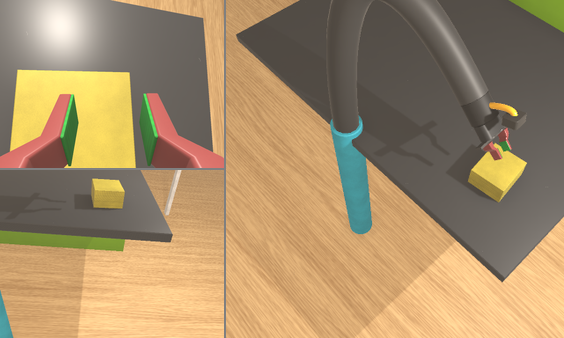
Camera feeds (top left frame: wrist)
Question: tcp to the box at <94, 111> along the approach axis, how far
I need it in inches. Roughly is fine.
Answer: 2 inches.

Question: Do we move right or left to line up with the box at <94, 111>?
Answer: Left, I think.

